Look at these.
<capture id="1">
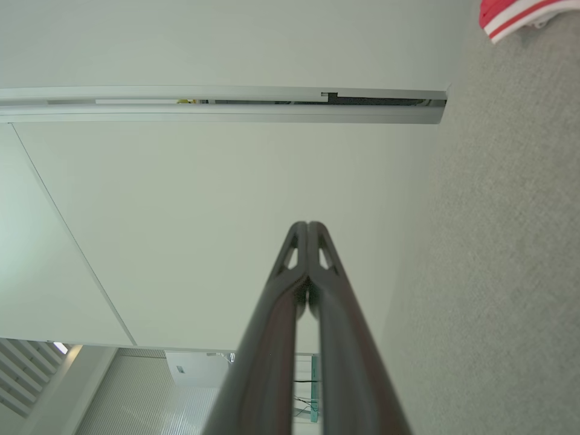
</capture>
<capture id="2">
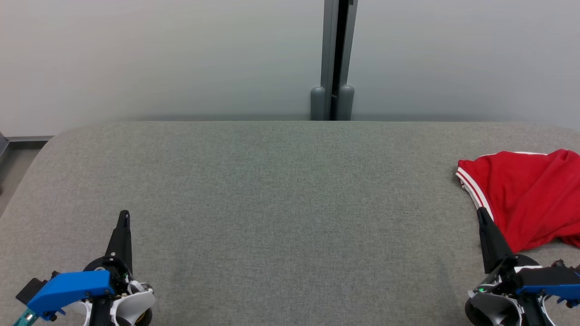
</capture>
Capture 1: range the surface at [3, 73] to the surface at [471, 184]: 94.4 cm.
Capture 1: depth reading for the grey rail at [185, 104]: 67.8 cm.
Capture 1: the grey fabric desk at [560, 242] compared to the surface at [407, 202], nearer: The grey fabric desk at [560, 242].
